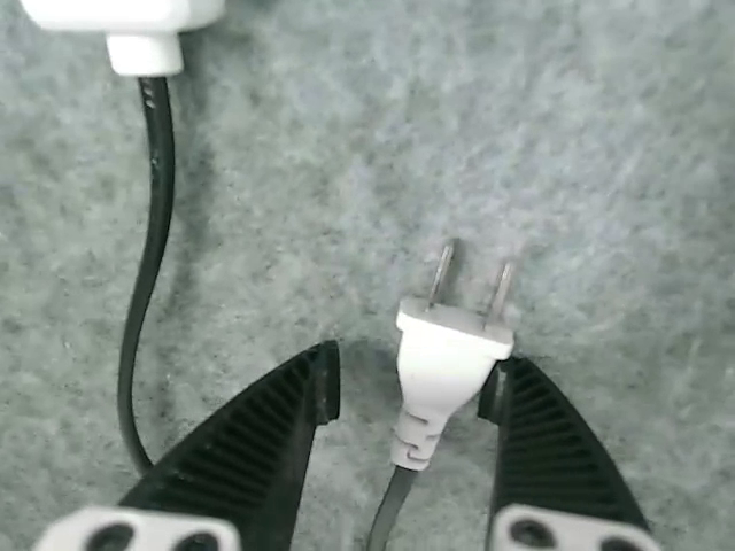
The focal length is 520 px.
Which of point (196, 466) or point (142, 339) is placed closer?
point (196, 466)

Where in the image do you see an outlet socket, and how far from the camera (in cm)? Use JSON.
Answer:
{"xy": [121, 17], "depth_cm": 8.0}

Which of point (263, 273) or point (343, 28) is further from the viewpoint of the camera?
point (263, 273)

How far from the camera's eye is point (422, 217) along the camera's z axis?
104mm

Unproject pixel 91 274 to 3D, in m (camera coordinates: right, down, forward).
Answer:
(-0.067, 0.000, 0.121)

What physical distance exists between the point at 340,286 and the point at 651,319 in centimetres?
6.6

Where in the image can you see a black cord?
(155,185)

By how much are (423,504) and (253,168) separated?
0.328 feet

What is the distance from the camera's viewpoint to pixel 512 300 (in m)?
0.110

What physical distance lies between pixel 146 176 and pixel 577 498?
100 millimetres

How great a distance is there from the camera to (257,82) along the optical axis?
96mm

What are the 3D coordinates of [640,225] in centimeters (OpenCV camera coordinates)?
(5.0, -1.0, 10.0)

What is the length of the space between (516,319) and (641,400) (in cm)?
3.6

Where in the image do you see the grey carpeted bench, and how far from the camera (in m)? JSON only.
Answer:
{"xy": [597, 138], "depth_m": 0.093}

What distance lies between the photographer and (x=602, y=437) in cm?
12.4

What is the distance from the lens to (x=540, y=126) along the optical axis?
0.307 ft

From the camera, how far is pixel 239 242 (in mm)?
112

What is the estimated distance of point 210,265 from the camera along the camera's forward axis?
0.379 feet

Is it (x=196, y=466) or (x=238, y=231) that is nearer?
(x=196, y=466)

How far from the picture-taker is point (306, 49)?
93 mm
